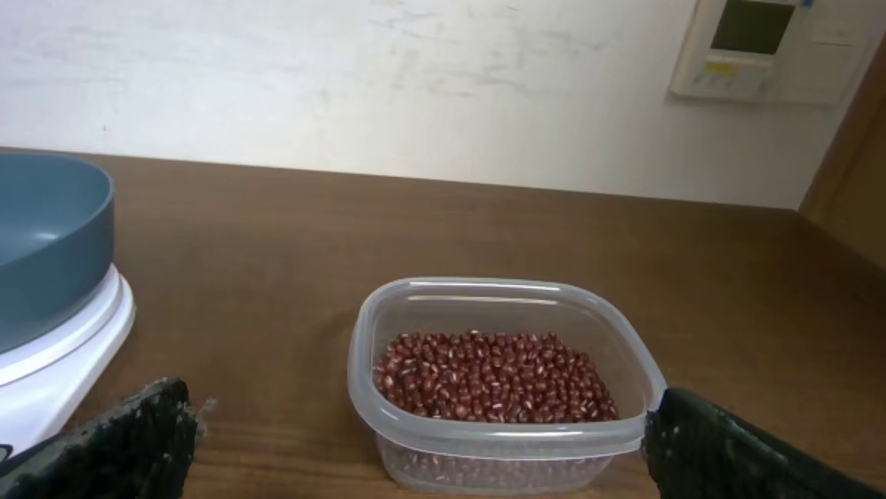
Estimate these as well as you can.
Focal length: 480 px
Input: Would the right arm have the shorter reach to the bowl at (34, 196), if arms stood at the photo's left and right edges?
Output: no
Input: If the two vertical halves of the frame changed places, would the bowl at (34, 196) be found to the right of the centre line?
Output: yes
